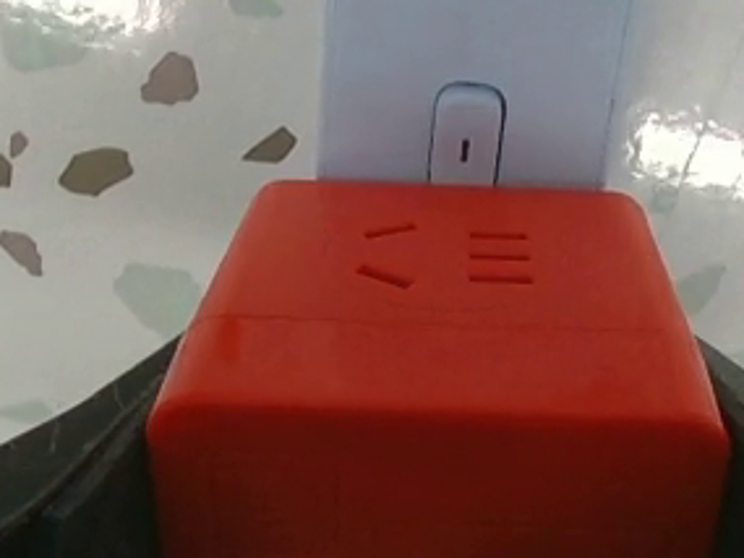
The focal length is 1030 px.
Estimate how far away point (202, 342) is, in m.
0.111
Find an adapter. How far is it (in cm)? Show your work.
Pixel: (442, 449)
Edges: (158, 487), (716, 505)
Apparent span = sqrt((716 - 158)^2 + (505 - 487)^2) = 558 px
Real span: about 5.7 cm
Depth = focal length * real span / apparent span = 1030 * 5.7 / 558 = 10.5 cm
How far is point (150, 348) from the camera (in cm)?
20.1
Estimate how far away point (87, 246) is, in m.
0.191
